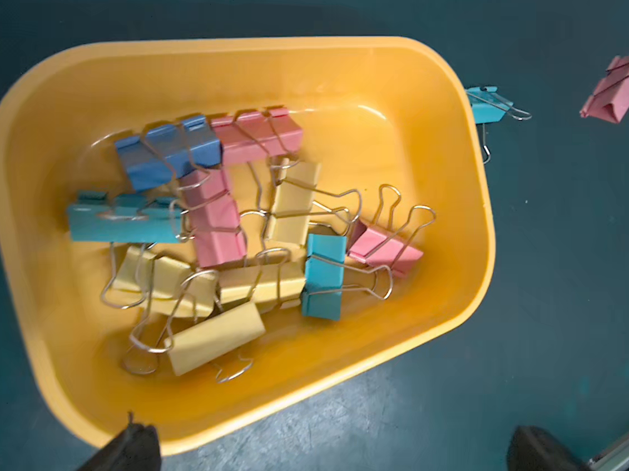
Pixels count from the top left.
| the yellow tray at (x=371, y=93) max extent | 9.4 in |
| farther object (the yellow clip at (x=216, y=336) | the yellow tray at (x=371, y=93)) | the yellow tray |
